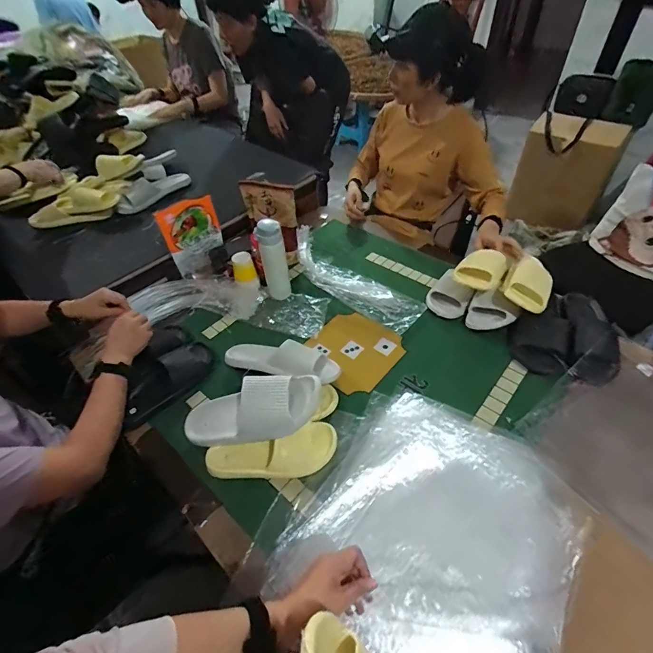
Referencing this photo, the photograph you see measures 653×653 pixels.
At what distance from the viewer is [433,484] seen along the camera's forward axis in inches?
25.24

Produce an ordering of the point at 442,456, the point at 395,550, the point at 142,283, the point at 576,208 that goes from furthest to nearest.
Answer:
1. the point at 576,208
2. the point at 142,283
3. the point at 442,456
4. the point at 395,550

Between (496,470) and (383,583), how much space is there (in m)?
0.27

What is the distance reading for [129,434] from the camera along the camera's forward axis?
78.0 centimetres

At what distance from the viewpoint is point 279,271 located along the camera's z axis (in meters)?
0.99

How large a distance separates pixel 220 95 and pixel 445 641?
2.08 meters

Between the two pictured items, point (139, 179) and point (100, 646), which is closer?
point (100, 646)

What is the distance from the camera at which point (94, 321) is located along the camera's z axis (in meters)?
0.86

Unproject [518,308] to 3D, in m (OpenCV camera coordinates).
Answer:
(0.442, -0.041, 0.866)

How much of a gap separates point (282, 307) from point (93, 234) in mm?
618

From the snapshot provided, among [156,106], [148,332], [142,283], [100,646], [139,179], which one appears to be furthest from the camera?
[156,106]

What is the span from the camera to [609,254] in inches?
52.70

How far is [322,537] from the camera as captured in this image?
23.87 inches

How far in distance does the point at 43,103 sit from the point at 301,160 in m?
0.99

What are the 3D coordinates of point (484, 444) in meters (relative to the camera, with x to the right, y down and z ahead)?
(0.289, 0.216, 0.690)

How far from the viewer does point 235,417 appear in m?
0.73

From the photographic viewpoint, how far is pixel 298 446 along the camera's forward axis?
0.71 metres

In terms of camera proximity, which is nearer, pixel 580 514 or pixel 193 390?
pixel 580 514

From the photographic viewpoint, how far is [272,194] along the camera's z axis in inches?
39.43

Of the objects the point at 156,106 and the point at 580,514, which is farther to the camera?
the point at 156,106

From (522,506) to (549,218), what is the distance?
1.80m

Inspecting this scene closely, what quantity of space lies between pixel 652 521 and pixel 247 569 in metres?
0.65

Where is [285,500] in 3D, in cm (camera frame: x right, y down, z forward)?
(-7.3, 31.0, 67.1)
